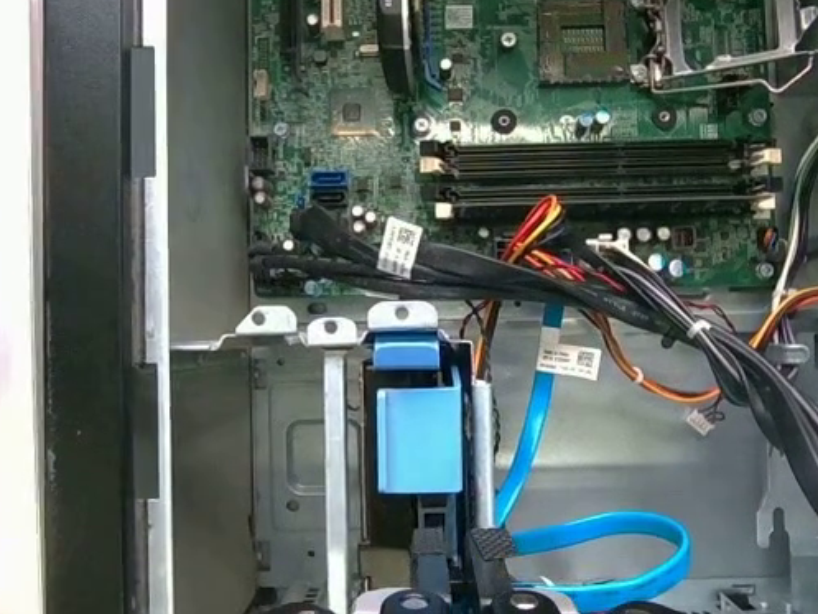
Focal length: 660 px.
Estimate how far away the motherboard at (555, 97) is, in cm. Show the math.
True size: about 24.3 cm
Endpoints: (250, 97), (769, 97)
Size in the image = 769 - 250 = 519 px
Depth = focal length * true size / size in the image = 660 * 24.3 / 519 = 30.9 cm
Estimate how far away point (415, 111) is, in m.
0.308
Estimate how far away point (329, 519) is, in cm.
16.5
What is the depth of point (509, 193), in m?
0.297
